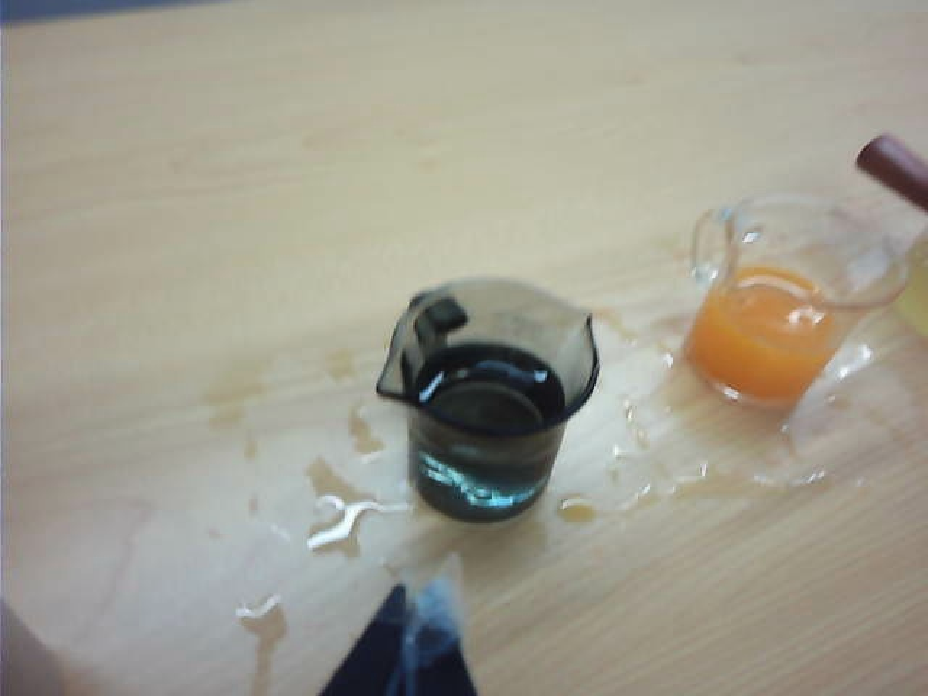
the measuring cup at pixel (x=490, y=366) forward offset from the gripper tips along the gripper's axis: 12.4 cm
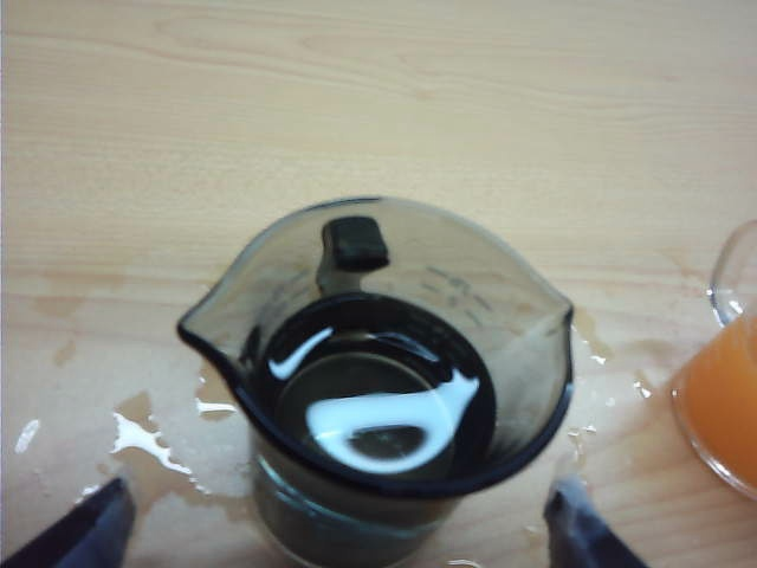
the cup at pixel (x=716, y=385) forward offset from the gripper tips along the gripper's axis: 5.3 cm
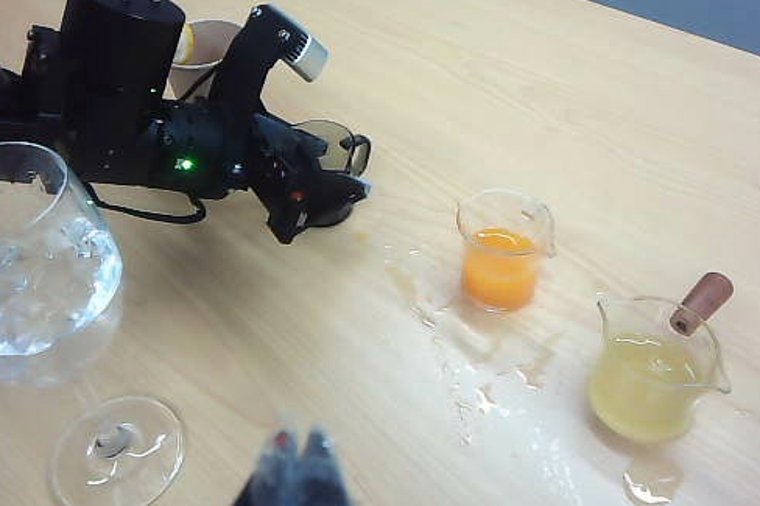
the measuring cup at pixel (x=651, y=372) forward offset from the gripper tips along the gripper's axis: 22.9 cm
